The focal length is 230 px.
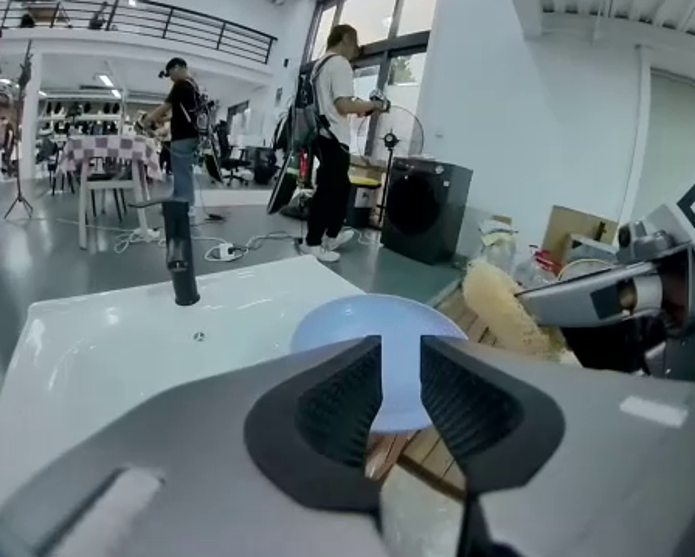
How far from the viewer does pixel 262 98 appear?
14.109 ft

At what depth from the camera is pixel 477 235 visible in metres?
2.025

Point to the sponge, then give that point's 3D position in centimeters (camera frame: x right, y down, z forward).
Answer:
(501, 309), at (10.8, 2.7, 14.7)

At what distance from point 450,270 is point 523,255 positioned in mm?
609

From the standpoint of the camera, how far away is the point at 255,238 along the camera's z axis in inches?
75.26

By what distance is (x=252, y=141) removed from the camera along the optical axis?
4349mm

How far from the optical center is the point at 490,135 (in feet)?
5.421

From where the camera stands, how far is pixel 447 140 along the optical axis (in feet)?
6.488

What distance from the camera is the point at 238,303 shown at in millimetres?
427

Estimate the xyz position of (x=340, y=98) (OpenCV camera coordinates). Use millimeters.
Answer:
(-81, -995, 1084)

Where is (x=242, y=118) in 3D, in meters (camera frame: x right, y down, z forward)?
(-2.519, -3.397, 4.413)

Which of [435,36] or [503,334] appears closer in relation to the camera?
[503,334]

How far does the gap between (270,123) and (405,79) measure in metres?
3.241

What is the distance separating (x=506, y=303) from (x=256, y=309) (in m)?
0.391

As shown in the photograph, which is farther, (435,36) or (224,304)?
(435,36)

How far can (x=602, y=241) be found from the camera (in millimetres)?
1206

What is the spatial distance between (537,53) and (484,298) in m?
2.660

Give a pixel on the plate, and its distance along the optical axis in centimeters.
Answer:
(338, 323), 37.7 centimeters

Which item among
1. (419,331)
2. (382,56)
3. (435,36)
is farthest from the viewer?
(382,56)
